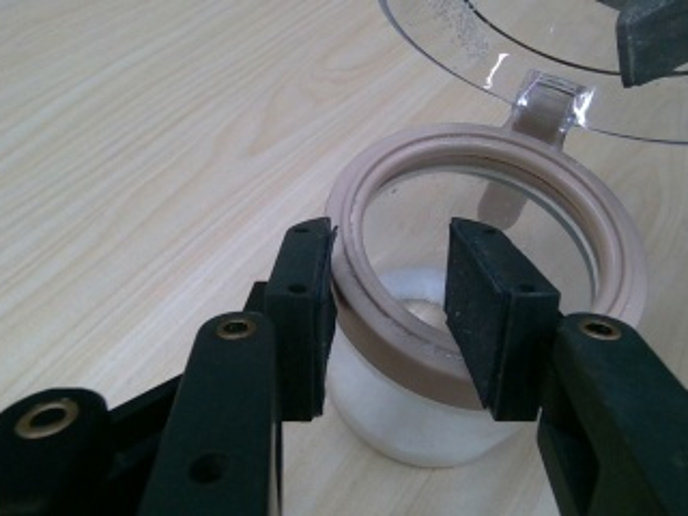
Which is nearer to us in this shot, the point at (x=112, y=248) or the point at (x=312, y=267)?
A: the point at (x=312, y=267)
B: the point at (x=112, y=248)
A
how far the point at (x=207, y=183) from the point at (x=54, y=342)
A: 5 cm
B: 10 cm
B
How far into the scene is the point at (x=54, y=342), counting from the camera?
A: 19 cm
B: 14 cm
A
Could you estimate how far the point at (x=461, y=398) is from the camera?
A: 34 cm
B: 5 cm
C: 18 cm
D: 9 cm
D
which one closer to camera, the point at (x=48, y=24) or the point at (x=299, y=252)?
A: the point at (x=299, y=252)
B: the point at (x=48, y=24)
A
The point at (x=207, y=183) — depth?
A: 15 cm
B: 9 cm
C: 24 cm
C
